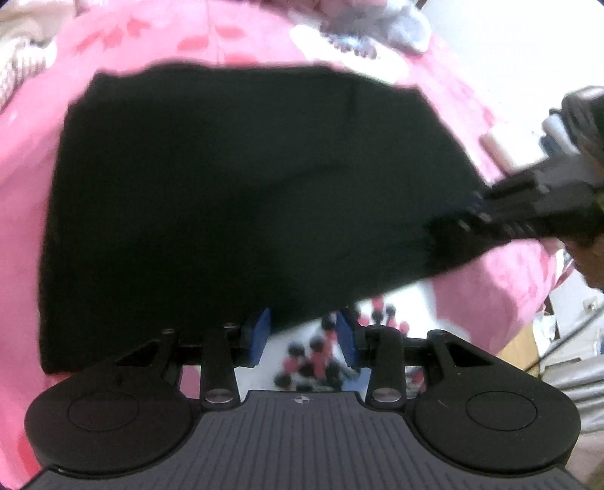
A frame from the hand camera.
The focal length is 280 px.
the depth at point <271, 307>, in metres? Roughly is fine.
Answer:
The depth is 0.17m.
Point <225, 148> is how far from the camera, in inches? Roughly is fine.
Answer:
8in from the camera.
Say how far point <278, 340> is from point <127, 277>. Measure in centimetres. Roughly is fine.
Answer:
I get 10cm.
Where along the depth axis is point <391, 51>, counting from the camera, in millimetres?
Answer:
446mm, roughly.
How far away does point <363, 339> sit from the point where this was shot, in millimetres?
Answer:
Roughly 99mm from the viewpoint.
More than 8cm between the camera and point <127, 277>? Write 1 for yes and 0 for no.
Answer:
1
